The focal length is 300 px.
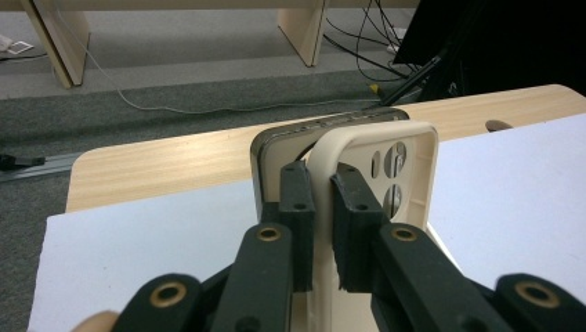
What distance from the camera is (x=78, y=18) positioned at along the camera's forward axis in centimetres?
165.9

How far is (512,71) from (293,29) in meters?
1.19

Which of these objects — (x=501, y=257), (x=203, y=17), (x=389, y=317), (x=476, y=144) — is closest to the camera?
(x=389, y=317)

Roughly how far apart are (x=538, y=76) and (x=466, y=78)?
30.6cm

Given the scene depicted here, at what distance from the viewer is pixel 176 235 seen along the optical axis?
0.820 feet

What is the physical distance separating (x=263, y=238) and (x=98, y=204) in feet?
0.91

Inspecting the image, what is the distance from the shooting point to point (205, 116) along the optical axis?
139.6cm

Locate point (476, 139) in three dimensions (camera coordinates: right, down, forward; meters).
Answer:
(0.238, -0.035, 0.388)

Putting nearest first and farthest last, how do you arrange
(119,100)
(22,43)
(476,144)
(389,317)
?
1. (389,317)
2. (476,144)
3. (119,100)
4. (22,43)

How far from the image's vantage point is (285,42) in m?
1.96

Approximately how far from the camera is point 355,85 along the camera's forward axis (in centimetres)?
170.2

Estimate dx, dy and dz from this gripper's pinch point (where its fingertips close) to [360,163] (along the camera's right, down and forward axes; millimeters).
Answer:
(20, -8, 17)

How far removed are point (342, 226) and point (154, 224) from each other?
8.58 inches

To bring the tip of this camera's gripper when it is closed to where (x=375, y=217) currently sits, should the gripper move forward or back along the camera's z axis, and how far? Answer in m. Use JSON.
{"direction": "back", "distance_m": 0.037}

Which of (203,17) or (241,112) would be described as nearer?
(241,112)

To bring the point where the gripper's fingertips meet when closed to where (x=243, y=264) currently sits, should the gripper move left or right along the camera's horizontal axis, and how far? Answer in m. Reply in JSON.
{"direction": "left", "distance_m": 0.020}

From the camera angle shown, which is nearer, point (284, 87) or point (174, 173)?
point (174, 173)

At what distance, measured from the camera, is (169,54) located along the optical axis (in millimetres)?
1730

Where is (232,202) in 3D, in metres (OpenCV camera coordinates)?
(-0.056, 0.034, 0.280)

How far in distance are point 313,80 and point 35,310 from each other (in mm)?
1618

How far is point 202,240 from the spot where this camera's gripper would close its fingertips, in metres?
0.17

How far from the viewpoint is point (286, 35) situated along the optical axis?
1962mm

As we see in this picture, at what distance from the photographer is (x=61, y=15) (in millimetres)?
1323

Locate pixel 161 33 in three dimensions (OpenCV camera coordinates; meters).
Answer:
(-0.836, -0.840, 1.891)

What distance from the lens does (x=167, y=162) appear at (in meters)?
0.33

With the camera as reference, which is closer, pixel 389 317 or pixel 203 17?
pixel 389 317

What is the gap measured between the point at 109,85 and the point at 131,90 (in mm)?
122
